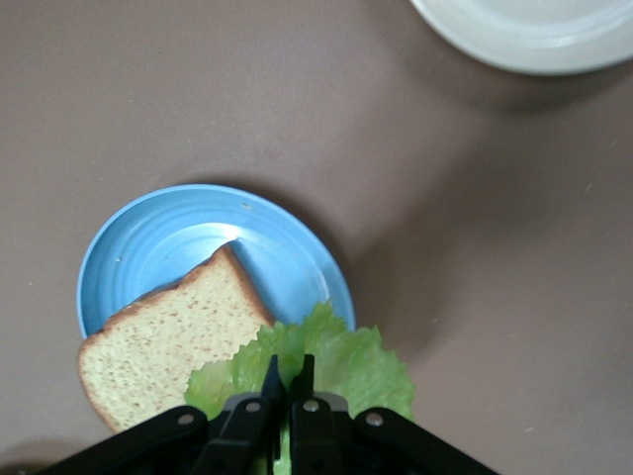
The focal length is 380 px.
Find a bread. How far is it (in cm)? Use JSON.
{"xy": [136, 363], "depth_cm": 26.3}
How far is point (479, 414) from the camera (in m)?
0.294
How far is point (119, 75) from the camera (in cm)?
25.4
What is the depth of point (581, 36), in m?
0.207
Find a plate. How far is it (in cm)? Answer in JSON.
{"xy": [170, 230], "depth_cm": 26.8}
